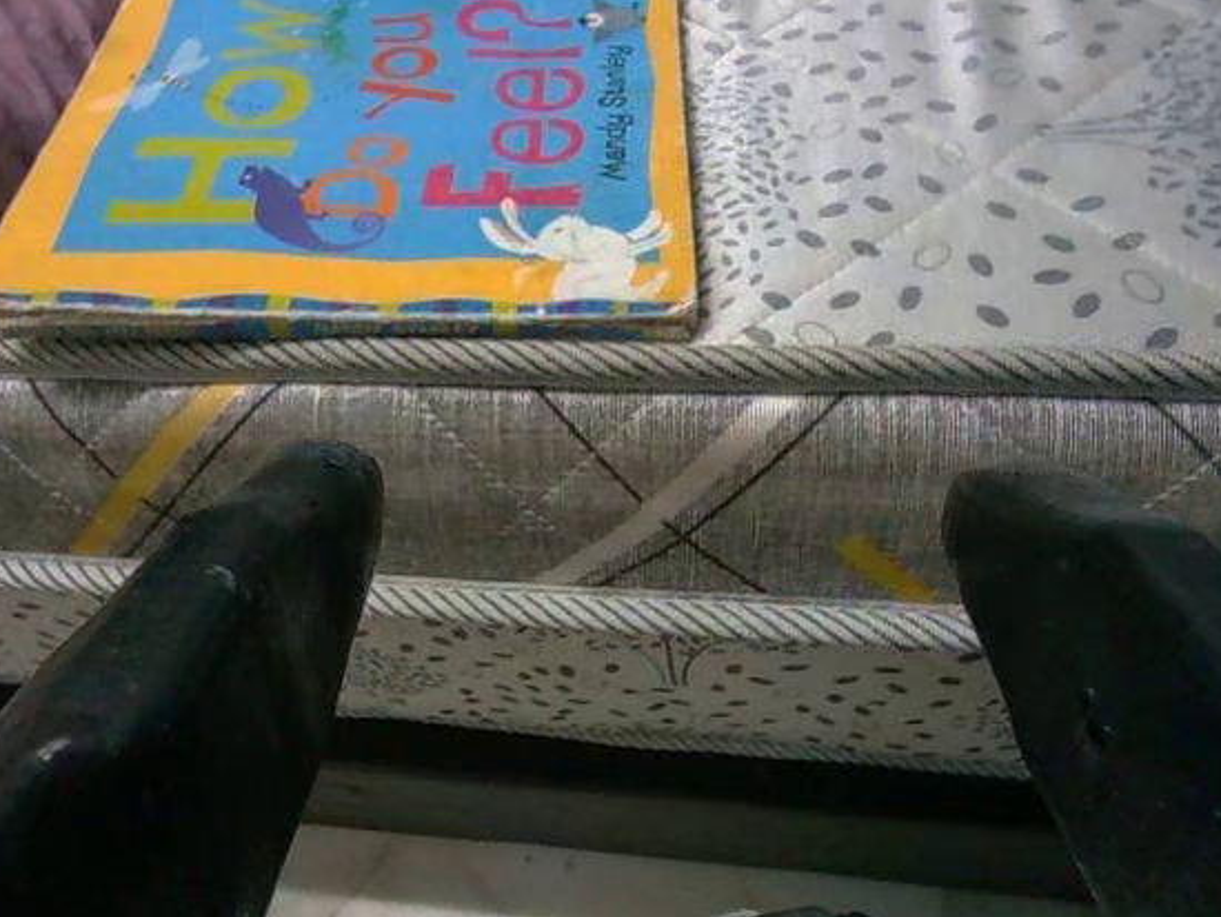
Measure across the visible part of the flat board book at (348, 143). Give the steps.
True span ~ 18.7 cm
Opposite edges: (45, 143), (687, 143)
Span in the image = 687 - 45 = 642 px
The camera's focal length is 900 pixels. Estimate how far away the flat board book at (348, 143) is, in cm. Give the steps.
Depth = focal length * true span / span in the image = 900 * 18.7 / 642 = 26.2 cm
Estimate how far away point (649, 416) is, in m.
0.225
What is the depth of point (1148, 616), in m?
0.064
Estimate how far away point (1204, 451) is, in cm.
20.4
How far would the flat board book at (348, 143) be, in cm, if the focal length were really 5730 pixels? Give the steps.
Depth = focal length * true span / span in the image = 5730 * 18.7 / 642 = 166.9 cm
